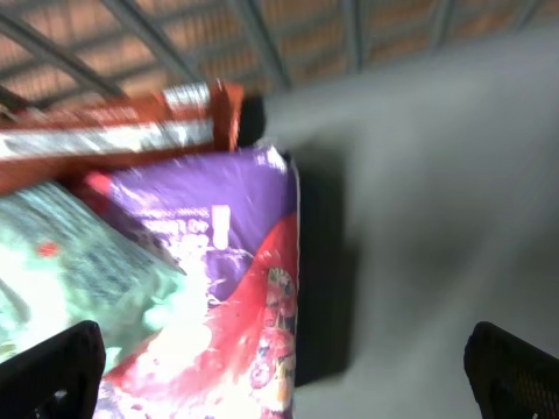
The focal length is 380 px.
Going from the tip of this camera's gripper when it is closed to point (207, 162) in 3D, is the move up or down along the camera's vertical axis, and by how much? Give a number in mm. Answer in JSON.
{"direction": "up", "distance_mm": 54}

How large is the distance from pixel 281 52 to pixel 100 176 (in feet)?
0.302

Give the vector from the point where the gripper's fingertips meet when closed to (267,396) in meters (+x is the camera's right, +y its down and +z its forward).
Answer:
(-0.005, 0.040, 0.054)

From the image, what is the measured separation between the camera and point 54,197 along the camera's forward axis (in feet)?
0.496

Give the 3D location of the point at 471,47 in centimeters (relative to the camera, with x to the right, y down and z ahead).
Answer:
(8.9, -7.5, 17.3)

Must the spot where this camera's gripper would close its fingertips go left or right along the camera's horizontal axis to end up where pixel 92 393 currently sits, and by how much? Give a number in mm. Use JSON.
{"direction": "left", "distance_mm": 45}

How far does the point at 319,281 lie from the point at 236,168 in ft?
0.252

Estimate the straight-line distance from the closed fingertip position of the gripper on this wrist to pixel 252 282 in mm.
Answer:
55

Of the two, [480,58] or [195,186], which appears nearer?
[195,186]

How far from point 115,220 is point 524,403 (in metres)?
0.147

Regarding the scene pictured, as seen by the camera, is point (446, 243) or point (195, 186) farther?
point (446, 243)

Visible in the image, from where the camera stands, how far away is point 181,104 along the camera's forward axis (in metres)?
0.172

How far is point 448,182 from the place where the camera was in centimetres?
18.5

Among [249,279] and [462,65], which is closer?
[249,279]

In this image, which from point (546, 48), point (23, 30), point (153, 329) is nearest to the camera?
point (23, 30)

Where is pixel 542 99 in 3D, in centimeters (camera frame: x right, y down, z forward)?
(12.5, -5.3, 17.8)

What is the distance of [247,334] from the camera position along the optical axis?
0.148 m

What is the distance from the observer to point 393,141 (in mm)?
191

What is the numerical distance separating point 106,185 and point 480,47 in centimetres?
18.0

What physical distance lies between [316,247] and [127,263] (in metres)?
0.093

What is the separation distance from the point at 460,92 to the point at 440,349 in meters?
0.127

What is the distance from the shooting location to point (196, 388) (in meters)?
0.150

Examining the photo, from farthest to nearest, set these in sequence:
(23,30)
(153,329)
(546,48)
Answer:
(546,48) → (153,329) → (23,30)

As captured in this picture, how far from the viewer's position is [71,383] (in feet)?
0.272

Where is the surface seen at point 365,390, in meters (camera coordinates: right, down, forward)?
(0.043, 0.091, 0.188)

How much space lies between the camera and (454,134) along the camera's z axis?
0.608 feet

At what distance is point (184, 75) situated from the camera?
16.2cm
